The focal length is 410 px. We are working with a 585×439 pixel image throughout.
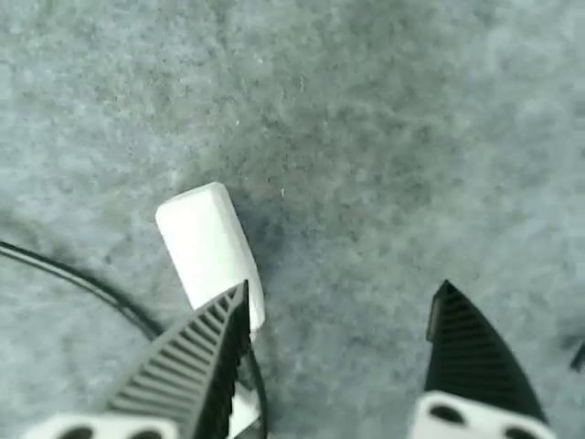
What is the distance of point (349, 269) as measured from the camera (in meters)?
0.163

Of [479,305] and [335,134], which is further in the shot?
[479,305]

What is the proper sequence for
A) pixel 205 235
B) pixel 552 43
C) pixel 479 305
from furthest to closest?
1. pixel 479 305
2. pixel 552 43
3. pixel 205 235

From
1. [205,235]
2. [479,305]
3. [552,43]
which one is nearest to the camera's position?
[205,235]

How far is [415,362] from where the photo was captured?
174mm

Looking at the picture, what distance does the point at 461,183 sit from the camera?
160 mm

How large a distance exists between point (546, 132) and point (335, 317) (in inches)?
4.27

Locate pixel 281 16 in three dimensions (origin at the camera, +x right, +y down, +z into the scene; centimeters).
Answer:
(-0.3, -6.9, 14.2)

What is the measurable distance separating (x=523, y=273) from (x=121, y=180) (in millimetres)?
162

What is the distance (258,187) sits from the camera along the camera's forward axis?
0.502 ft

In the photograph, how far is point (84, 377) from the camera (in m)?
0.161

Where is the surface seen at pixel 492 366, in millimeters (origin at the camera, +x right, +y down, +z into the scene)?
(40, 29, 82)

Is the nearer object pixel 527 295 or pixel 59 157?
pixel 59 157

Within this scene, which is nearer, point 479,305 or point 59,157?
point 59,157

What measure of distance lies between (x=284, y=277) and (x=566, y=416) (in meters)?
0.149

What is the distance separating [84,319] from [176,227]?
2.42 inches

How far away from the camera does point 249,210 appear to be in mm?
155

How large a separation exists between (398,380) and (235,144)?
119 millimetres

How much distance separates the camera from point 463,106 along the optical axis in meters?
0.154

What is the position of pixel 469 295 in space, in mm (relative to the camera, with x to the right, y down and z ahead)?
(73, 32, 170)

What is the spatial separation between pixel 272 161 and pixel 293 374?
0.087 meters

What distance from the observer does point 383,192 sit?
15.8 centimetres

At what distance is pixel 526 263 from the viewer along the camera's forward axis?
0.559ft
